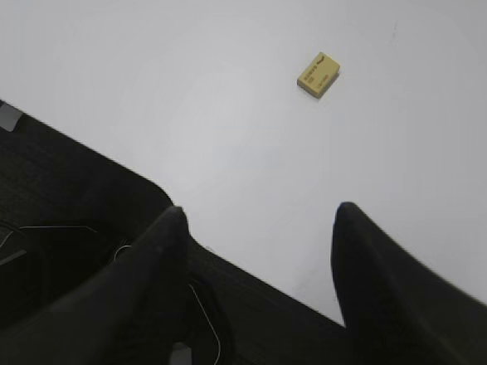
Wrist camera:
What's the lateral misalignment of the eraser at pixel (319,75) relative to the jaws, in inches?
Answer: right: 2.0
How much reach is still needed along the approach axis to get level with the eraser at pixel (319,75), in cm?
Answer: 22.4
